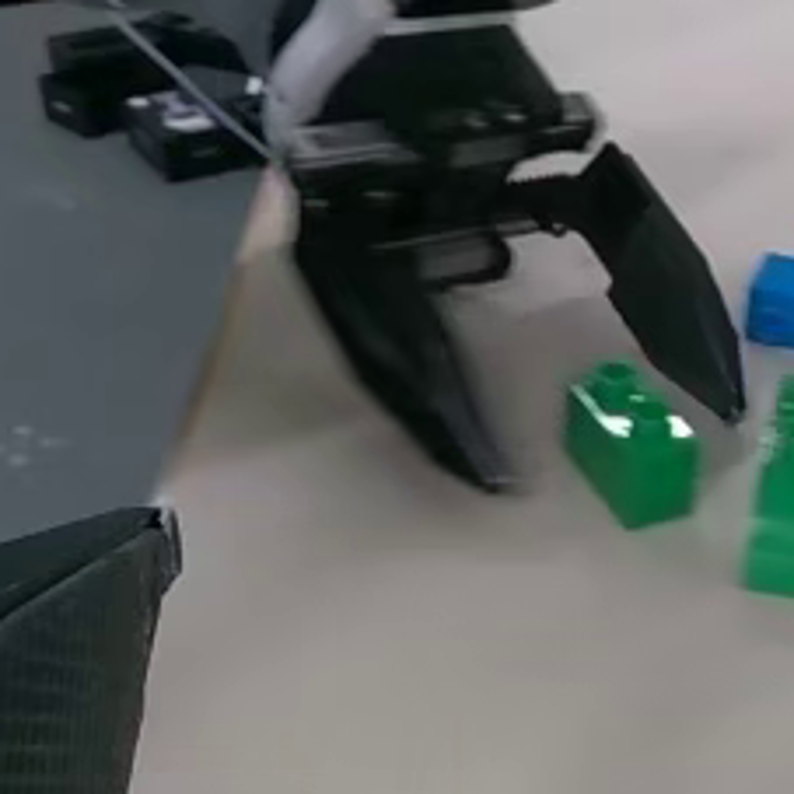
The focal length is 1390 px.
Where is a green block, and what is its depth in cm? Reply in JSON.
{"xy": [634, 452], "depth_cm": 27.1}
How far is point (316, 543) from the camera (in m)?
0.267
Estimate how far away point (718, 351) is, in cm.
30.5
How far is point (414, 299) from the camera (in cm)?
29.0
